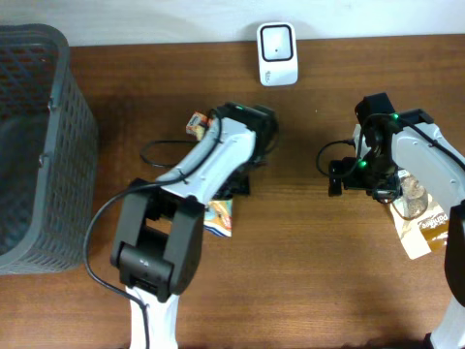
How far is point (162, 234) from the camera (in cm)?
54.6
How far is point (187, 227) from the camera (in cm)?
49.5
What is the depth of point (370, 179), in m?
0.79
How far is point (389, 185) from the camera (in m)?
0.82
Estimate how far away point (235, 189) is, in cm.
81.1
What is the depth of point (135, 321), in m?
0.60
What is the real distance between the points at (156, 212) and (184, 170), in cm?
6.3
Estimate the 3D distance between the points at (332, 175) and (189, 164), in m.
0.34
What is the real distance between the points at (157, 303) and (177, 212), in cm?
13.7
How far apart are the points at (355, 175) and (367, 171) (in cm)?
3.8
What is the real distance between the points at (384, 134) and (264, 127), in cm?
18.0
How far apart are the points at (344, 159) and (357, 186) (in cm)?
5.8
